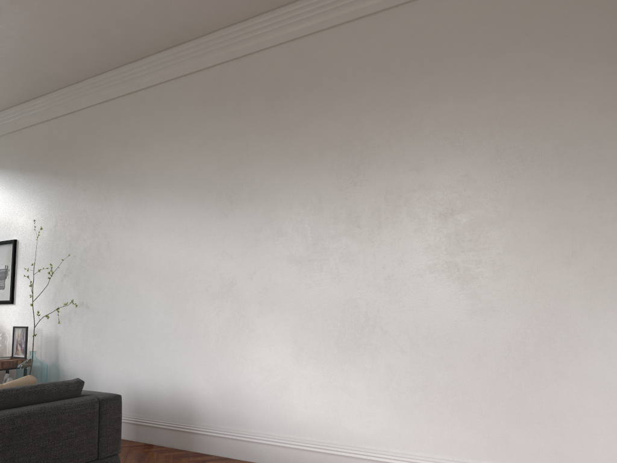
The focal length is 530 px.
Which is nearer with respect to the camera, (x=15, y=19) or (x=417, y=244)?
(x=417, y=244)

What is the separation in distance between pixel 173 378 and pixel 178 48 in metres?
3.32

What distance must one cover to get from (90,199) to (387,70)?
3.73 metres

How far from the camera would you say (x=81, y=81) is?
20.8 feet

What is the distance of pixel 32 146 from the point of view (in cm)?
681

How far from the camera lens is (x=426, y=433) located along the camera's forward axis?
3.79 metres

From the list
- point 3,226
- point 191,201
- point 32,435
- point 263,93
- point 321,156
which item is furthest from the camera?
point 3,226

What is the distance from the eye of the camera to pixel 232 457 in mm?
4662

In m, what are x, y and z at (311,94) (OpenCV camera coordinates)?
(0.02, -1.28, 4.59)

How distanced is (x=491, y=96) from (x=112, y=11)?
344 centimetres

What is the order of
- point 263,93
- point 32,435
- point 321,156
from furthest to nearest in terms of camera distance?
point 263,93, point 321,156, point 32,435

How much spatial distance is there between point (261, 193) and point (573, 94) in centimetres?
257

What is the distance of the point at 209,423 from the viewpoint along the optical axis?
4.85 metres

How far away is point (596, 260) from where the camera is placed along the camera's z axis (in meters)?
3.33

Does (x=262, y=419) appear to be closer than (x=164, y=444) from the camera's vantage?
Yes

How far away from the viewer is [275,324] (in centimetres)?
457

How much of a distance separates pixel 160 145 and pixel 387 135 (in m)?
2.56

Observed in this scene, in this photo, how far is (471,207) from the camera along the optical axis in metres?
3.77

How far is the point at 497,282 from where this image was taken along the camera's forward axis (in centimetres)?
363

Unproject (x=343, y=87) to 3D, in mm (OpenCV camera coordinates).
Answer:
(287, -1287, 4425)

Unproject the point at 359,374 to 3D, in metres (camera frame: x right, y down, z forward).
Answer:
(0.39, 1.01, 4.11)

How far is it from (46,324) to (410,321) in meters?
4.52

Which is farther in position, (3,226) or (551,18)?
(3,226)
